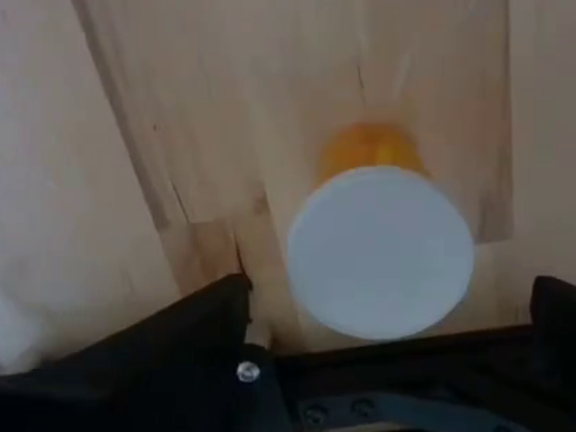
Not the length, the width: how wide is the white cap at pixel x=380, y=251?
About 4.7 cm.

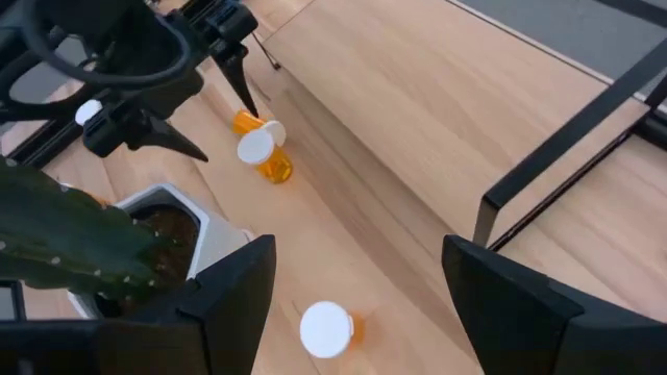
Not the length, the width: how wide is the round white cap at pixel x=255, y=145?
About 4.4 cm.

